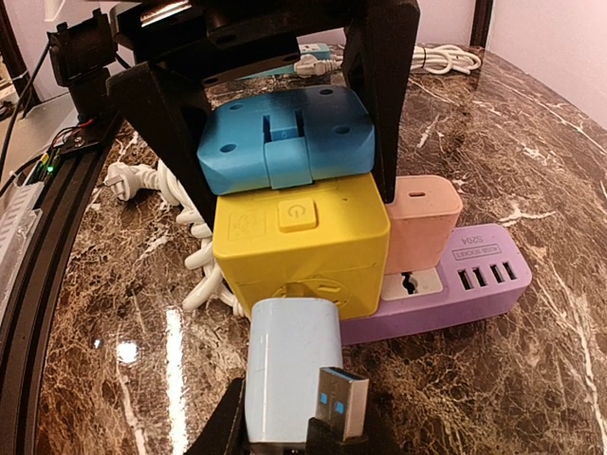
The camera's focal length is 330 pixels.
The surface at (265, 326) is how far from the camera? 8.7 centimeters
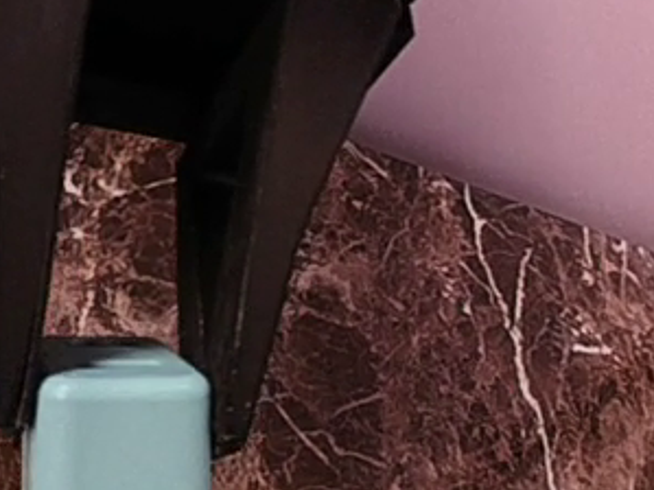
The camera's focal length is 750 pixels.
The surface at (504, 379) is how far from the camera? 47.6 centimeters
